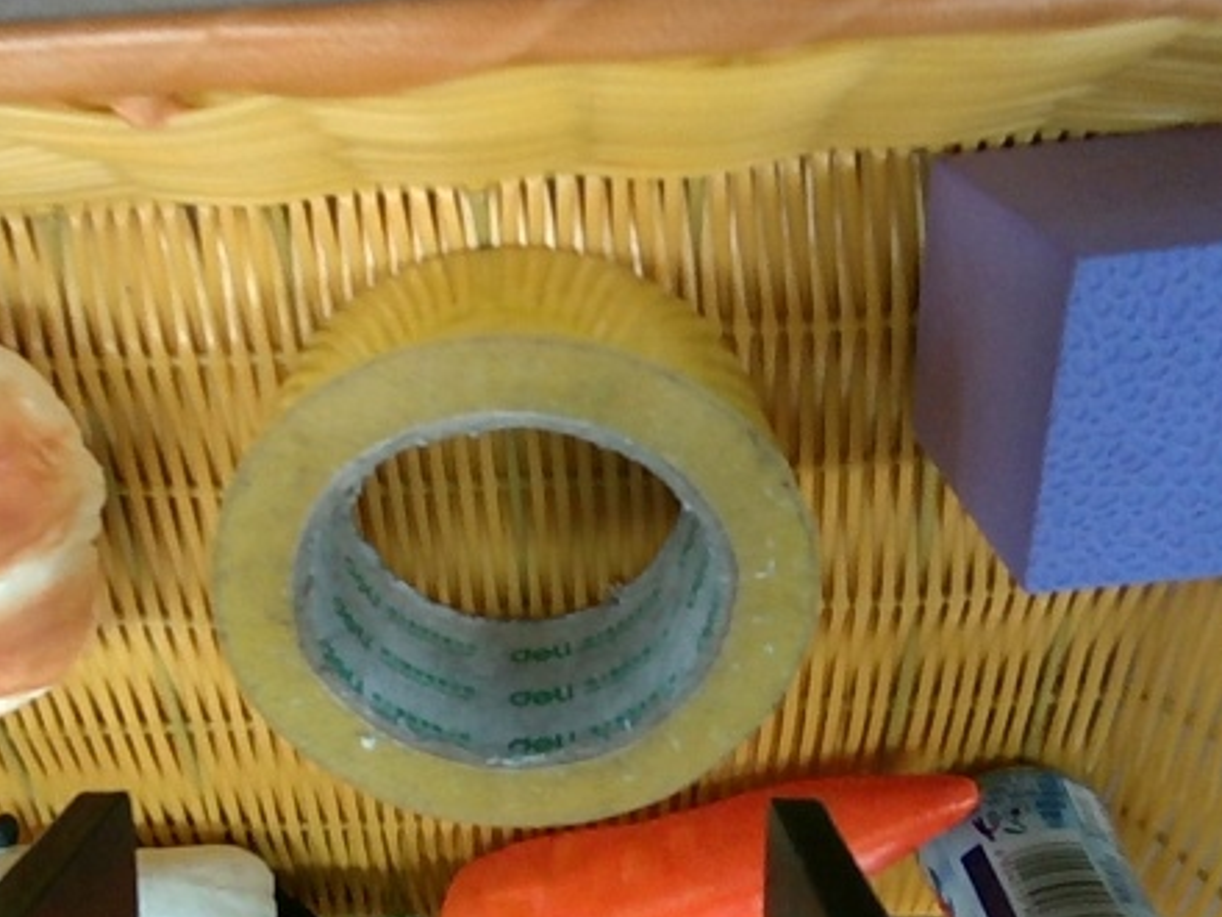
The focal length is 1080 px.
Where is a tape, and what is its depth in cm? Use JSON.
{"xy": [498, 721], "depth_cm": 22.9}
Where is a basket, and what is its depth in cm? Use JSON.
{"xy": [165, 240], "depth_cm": 22.1}
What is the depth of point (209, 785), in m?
0.287
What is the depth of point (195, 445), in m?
0.240
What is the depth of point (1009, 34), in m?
0.147
